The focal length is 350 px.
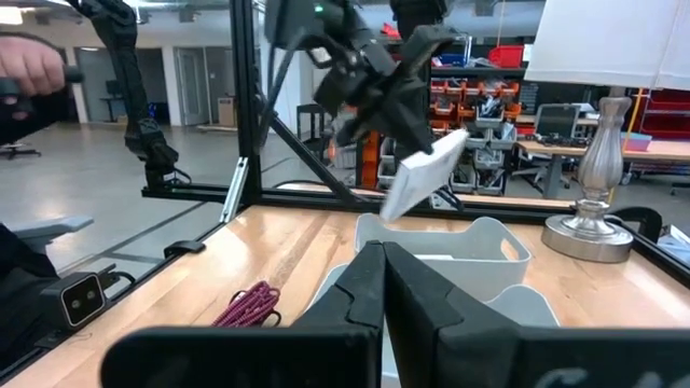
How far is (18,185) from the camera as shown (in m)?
3.43

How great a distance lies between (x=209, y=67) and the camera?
451.7cm

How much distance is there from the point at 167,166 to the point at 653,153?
229.3 centimetres

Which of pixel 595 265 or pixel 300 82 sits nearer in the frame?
pixel 595 265

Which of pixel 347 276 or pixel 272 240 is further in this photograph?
pixel 272 240

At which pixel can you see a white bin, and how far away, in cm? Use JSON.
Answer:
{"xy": [444, 243], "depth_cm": 48.5}

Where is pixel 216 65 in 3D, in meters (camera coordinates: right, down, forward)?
(-1.686, -1.670, 4.516)

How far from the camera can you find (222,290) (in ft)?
1.47

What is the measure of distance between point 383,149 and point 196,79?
338.6 cm

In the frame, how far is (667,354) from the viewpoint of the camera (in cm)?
3.6

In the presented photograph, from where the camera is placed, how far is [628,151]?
183.7 centimetres

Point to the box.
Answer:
(424, 171)

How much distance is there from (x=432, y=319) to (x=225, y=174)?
3275 millimetres

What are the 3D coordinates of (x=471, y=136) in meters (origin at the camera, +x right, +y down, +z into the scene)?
(0.736, -0.343, 2.066)

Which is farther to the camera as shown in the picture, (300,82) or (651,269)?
(300,82)

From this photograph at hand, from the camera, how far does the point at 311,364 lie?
36 millimetres

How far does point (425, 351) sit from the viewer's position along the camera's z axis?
6.3 centimetres

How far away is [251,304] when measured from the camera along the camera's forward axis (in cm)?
35.4

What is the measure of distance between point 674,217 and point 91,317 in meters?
3.55
